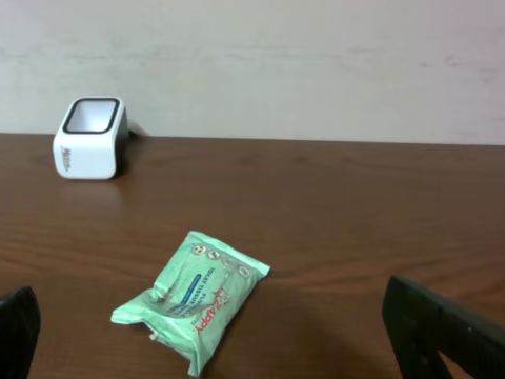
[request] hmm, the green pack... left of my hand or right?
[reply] left
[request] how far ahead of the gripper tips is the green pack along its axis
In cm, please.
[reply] approx. 12.4 cm
